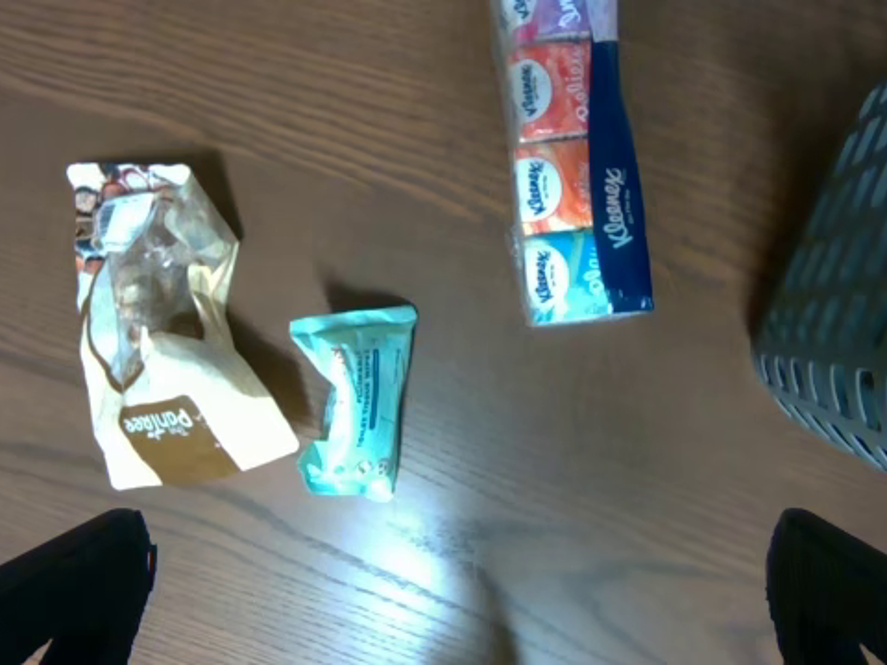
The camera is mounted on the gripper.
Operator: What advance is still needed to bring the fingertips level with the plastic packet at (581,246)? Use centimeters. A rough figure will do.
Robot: 26 cm
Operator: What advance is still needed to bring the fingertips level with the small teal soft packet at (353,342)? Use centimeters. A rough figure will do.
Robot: 26 cm
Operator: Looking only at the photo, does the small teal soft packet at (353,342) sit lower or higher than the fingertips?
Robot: higher
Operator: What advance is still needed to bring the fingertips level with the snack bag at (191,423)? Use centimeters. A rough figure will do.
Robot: 24 cm
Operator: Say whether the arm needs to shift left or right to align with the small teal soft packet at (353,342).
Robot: left
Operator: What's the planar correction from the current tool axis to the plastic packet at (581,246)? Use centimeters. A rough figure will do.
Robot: 8 cm to the right; 4 cm down
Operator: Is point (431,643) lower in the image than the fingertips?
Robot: yes
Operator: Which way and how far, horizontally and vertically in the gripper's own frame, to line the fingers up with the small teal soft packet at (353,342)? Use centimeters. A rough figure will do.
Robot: 5 cm to the left; 10 cm down
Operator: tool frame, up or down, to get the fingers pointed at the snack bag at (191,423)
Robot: down
